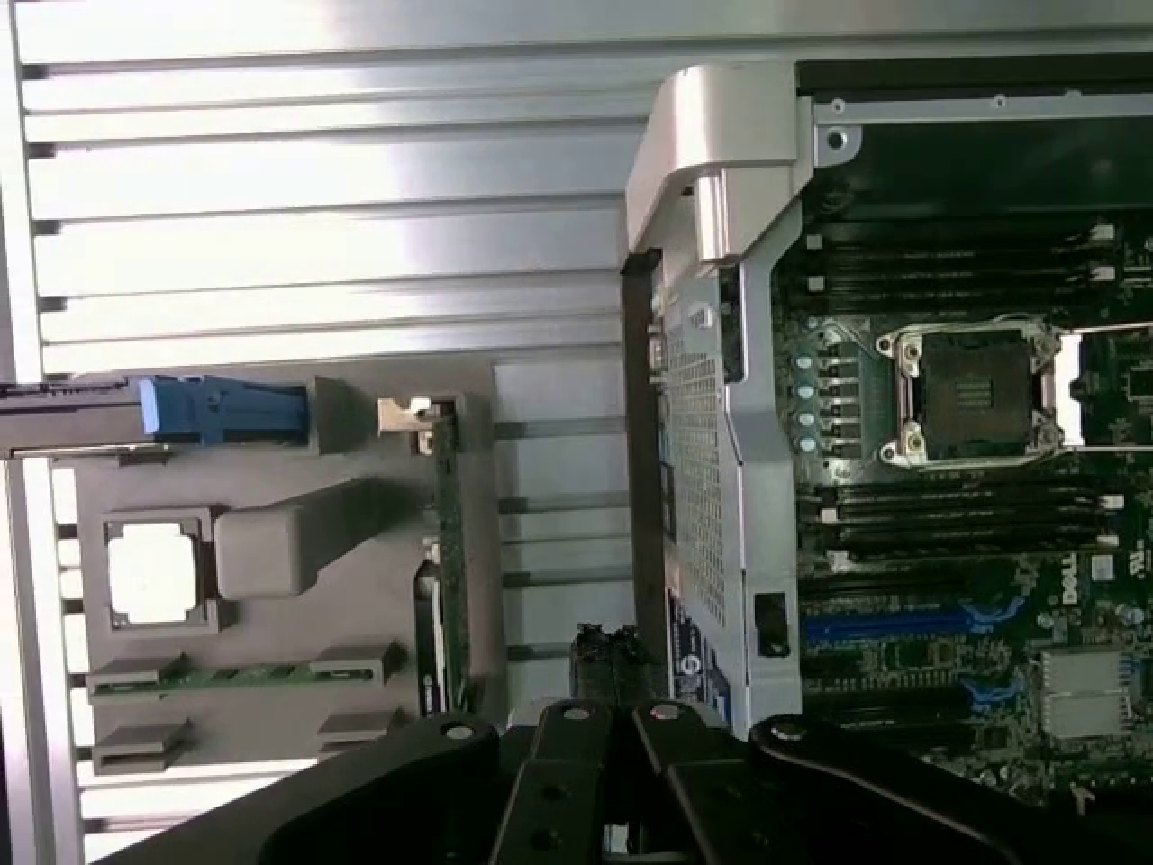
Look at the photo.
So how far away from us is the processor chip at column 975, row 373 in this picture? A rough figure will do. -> 14 in
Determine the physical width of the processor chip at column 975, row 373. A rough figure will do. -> 2 in
